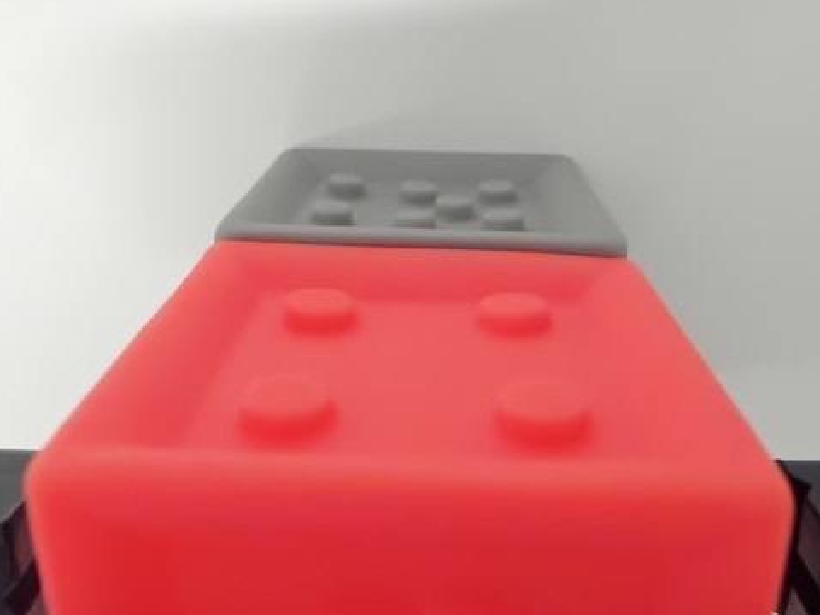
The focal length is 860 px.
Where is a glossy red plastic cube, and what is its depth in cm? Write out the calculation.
Pixel: (354, 451)
Opposite edges: (45, 450), (762, 450)
Apparent size = 762 - 45 = 717 px
Actual size ≈ 5.3 cm
Distance from the camera = focal length × actual size / apparent size = 860 × 5.3 / 717 = 6.4 cm
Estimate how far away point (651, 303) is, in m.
0.092
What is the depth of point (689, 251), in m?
0.167
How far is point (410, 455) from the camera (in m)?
0.063
